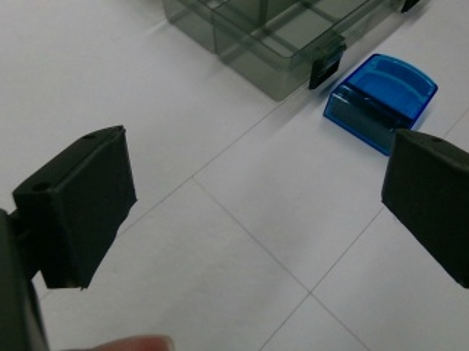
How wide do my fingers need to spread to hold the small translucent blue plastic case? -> 4.9 centimetres
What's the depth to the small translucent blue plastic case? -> 19.2 centimetres
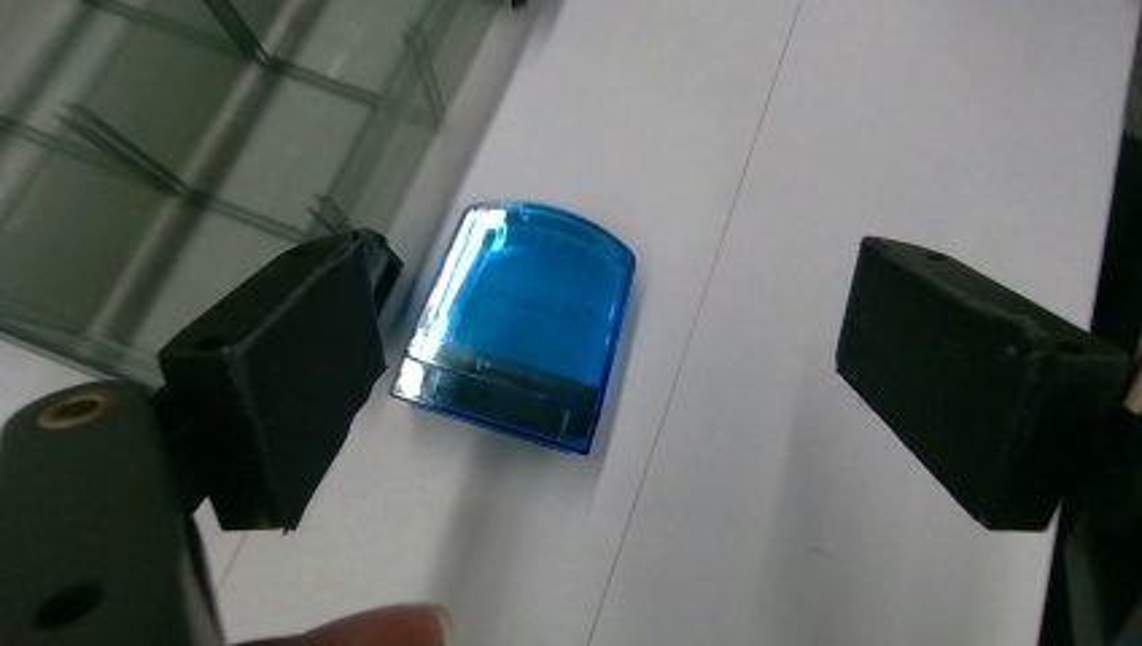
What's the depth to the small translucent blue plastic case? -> 14.3 centimetres
